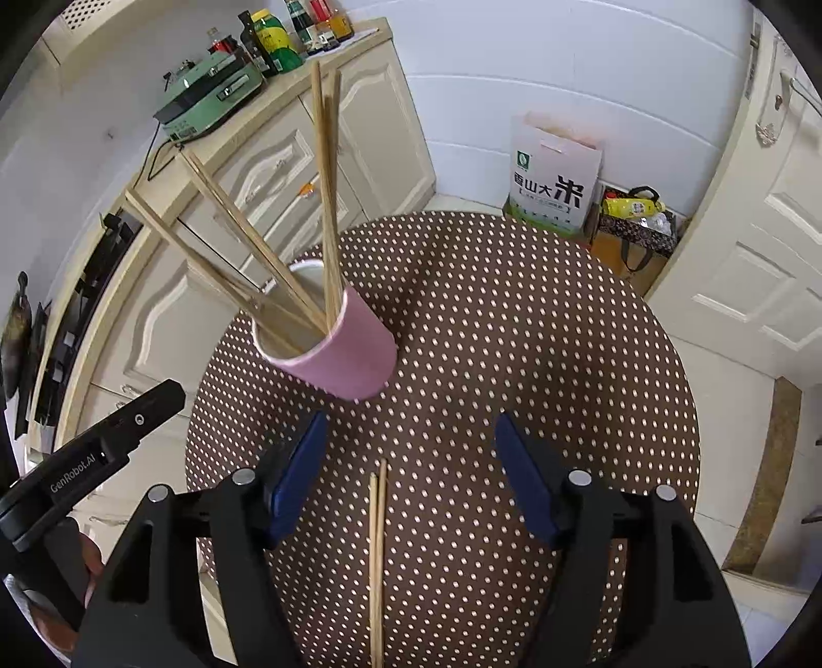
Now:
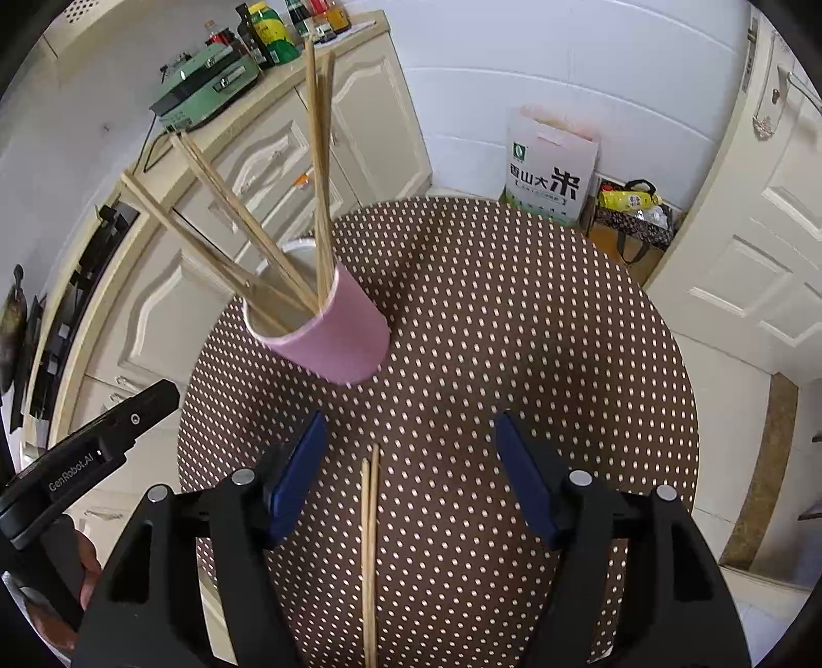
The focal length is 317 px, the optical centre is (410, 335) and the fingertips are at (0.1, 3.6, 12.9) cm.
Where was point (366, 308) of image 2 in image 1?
[373, 326]
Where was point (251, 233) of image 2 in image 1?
[257, 250]
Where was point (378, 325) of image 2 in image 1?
[385, 342]
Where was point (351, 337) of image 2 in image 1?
[358, 355]
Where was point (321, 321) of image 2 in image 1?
[331, 343]
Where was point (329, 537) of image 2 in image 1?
[337, 549]
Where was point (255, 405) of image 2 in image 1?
[263, 418]
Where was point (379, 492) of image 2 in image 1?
[387, 505]
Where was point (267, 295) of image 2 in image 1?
[275, 314]
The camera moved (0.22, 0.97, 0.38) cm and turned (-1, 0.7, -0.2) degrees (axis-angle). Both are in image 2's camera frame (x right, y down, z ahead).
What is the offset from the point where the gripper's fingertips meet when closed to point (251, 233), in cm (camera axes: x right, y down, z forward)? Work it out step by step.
In image 1: (257, 250)
Lens distortion: too large to triangulate
Depth by eye ≈ 19.7 cm
Right of the camera ≈ -11.3 cm
Down from the camera ≈ -7.3 cm
Offset = (right, down, depth) - fingertips = (-11.3, -7.3, 19.7) - (0.1, 3.6, 12.9) = (-11.4, -10.9, 6.8) cm
Between the fingers? no
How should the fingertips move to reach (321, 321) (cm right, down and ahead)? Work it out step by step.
In image 1: (331, 343)
Lens distortion: small
Corrected for the turn = (331, 343) rotated by (1, -0.7, 0.2) degrees = (327, 337)
Shift in y = 337 - 321 = 16 px
Pixels from centre = 337 - 335 = 2 px
Depth = (focal length * move down - pixels from centre * move ahead) / shift = (317 * 0.97 - 2 * 0.38) / 16 = (307.49 - 0.76) / 16 = 306.73 / 16 = 19.2 cm
Right of the camera = (x - centre x) * depth / focal length = (321 - 410) * 19.2 / 317 = -5.4 cm
Down from the camera = (y - centre y) * depth / focal length = (321 - 335) * 19.2 / 317 = -0.8 cm
Offset = (right, down, depth) - fingertips = (-5.4, -0.8, 19.2) - (0.1, 3.6, 12.9) = (-5.5, -4.4, 6.3) cm
Between the fingers? no
